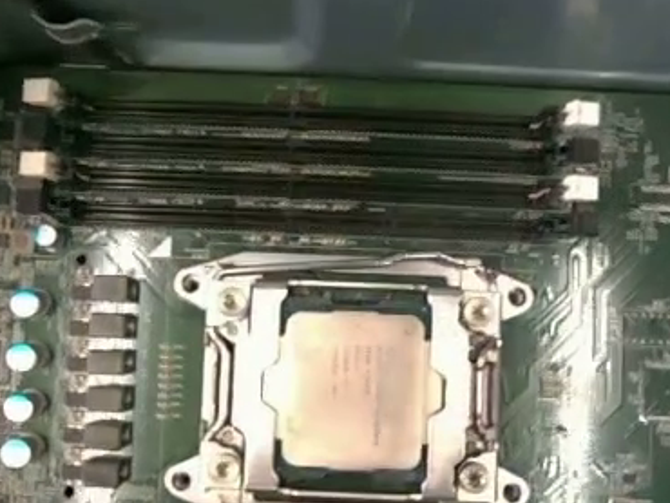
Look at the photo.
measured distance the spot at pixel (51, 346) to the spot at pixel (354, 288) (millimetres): 88
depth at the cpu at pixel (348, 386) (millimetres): 196
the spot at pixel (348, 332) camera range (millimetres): 198
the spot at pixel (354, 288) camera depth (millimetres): 203
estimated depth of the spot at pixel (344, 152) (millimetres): 210
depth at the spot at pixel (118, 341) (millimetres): 202
